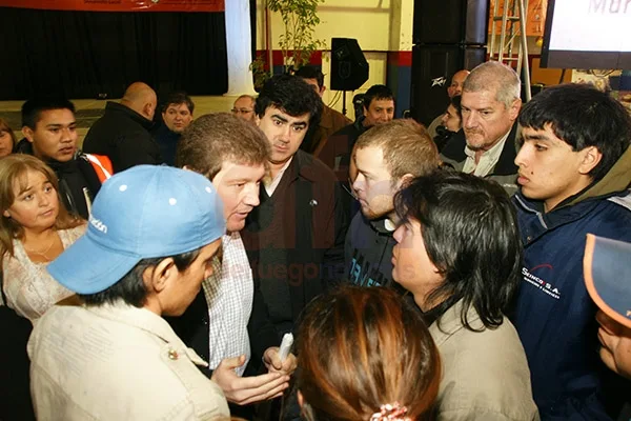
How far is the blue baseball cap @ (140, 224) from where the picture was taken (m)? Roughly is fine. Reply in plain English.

From the viewpoint of this photo, the blue baseball cap @ (140, 224) is 1.08 meters away.

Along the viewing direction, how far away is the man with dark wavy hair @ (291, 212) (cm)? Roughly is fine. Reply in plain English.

The man with dark wavy hair @ (291, 212) sits 178 centimeters from the camera.

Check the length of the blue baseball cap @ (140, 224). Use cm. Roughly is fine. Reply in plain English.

The longest measurement of the blue baseball cap @ (140, 224) is around 29 centimeters.

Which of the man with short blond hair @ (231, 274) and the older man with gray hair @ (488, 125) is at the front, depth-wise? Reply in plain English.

For the man with short blond hair @ (231, 274) versus the older man with gray hair @ (488, 125), closer to the camera is the man with short blond hair.

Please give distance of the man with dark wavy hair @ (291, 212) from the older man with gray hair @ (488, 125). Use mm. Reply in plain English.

From the man with dark wavy hair @ (291, 212) to the older man with gray hair @ (488, 125) it is 647 millimeters.

